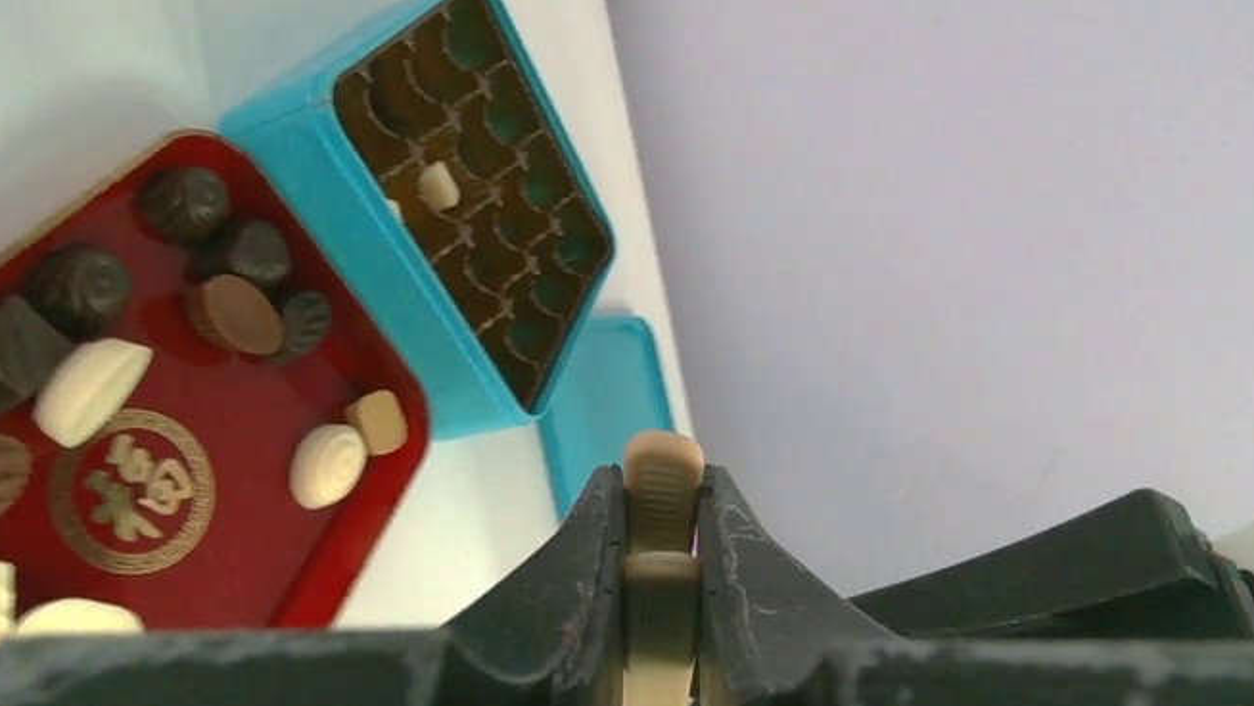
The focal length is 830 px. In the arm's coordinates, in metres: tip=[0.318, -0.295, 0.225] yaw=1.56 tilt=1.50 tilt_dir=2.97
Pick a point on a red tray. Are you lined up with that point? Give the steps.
Red tray: pixel (248, 564)
Spot straight below the gripper: (1, 599)
Error right in the image ≈ 0.084 m
Error up in the image ≈ 0.034 m
Image right, in the arm's axes = (cos(yaw), sin(yaw)) = (cos(1.56), sin(1.56)) = (0.011, 1.000)
Image up, in the arm's axes = (-sin(yaw), cos(yaw)) = (-1.000, 0.011)
Move = error right · image right + error up · image up = 0.084 · (0.011, 1.000) + 0.034 · (-1.000, 0.011) = (-0.033, 0.084) m
Goal = tip + move = (0.318, -0.295) + (-0.033, 0.084) = (0.285, -0.211) m
Length of the move = √((-0.033)² + 0.084²) = 0.090 m
Lined up (within 0.02 m)? 0.090 ≥ 0.02, so no
